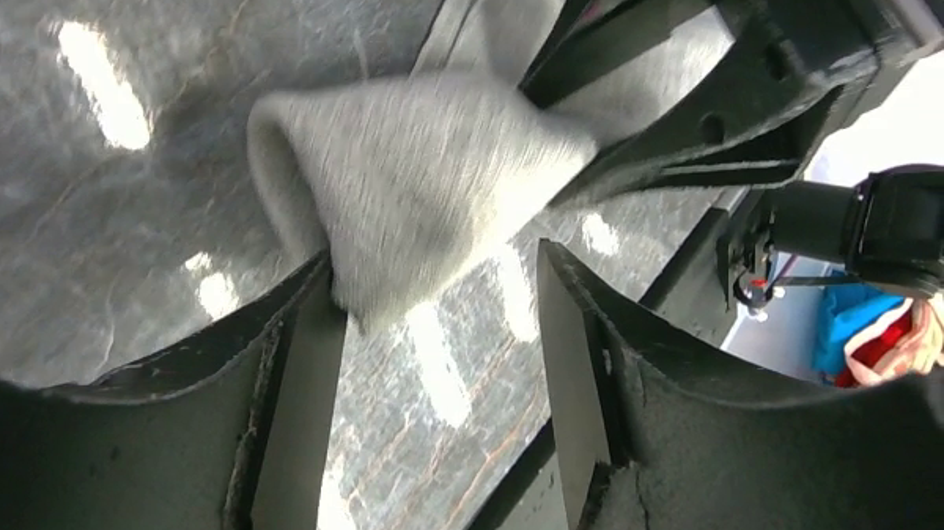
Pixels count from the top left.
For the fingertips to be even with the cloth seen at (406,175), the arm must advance 20 millimetres.
